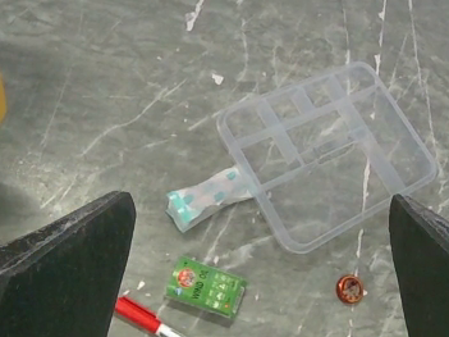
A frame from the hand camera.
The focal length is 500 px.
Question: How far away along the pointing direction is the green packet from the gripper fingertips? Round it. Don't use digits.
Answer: ten centimetres

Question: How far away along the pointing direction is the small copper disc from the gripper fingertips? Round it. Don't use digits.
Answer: twelve centimetres

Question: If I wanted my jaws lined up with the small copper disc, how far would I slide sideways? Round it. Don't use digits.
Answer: six centimetres right

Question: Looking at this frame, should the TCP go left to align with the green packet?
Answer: yep

